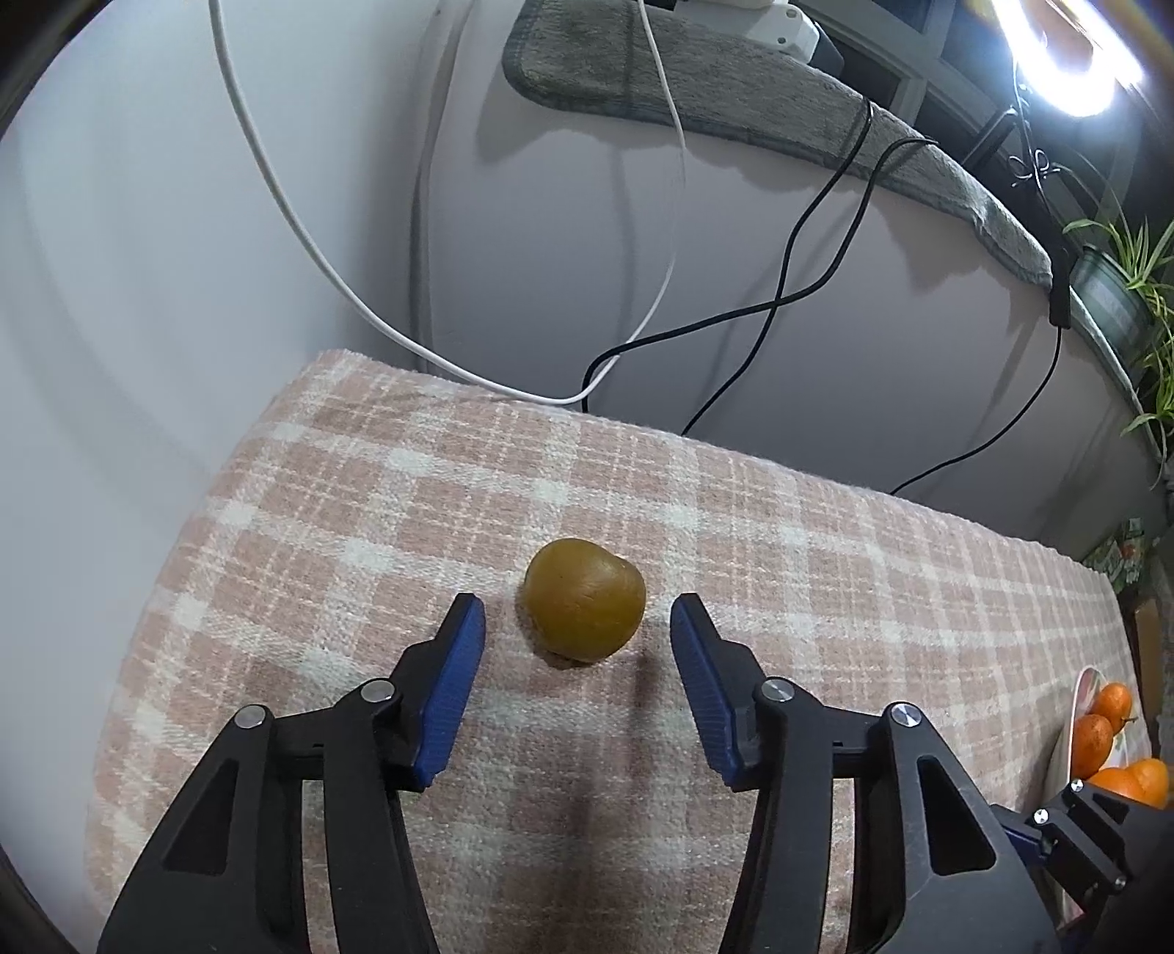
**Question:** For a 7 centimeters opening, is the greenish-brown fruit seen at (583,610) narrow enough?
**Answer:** yes

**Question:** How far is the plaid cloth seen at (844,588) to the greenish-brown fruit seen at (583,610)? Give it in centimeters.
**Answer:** About 11.6 centimeters apart.

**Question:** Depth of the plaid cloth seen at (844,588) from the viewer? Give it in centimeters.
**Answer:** 15.4 centimeters or so.

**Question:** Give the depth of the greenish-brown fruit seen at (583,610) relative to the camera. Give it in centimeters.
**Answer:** The camera is 10.7 centimeters from the greenish-brown fruit seen at (583,610).

